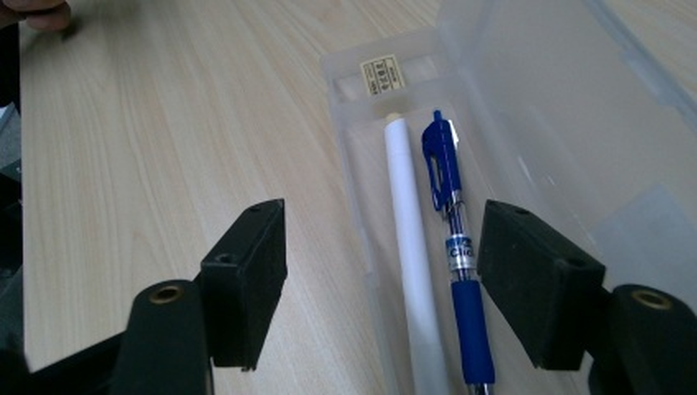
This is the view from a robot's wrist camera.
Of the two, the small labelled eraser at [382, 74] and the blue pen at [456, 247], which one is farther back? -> That would be the small labelled eraser.
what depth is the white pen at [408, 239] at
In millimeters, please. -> Depth: 162mm.
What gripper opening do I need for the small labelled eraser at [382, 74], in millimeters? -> Approximately 20mm.
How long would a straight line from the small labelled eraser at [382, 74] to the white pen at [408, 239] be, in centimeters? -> Around 10.3cm, point to point.
